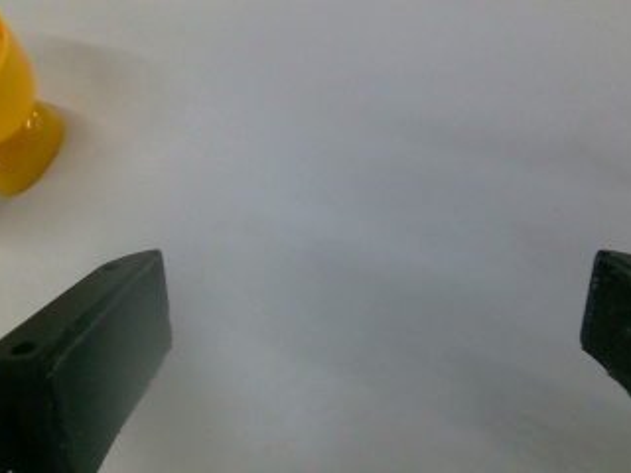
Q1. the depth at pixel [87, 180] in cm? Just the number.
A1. 20.7

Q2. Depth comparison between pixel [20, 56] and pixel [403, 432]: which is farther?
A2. pixel [20, 56]

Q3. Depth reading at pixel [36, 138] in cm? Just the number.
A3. 21.1

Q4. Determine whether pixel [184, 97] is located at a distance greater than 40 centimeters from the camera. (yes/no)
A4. No.

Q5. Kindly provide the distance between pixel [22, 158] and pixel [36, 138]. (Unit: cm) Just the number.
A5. 1.2

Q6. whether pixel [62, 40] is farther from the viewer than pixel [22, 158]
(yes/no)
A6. Yes.

